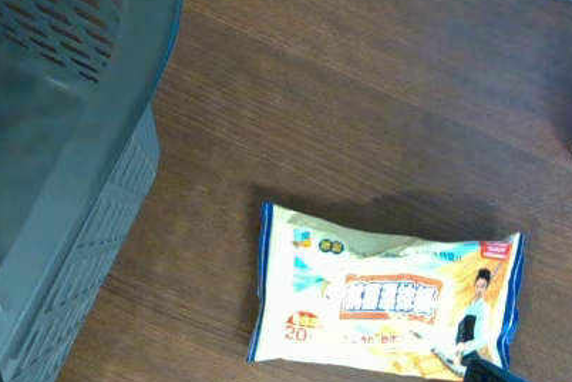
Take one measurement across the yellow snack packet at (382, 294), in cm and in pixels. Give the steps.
True span ≈ 21.7 cm
Endpoints: (260, 282), (516, 308)
Span in pixels = √((516 − 260)² + (308 − 282)²) = 257 px
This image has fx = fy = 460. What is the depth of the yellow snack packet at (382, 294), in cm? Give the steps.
Depth = focal length × true span / span in pixels = 460 × 21.7 / 257 = 38.8 cm
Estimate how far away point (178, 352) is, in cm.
41.9
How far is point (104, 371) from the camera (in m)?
0.418
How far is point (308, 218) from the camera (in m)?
0.396
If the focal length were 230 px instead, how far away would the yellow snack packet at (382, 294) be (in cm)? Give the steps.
Depth = focal length × true span / span in pixels = 230 × 21.7 / 257 = 19.4 cm
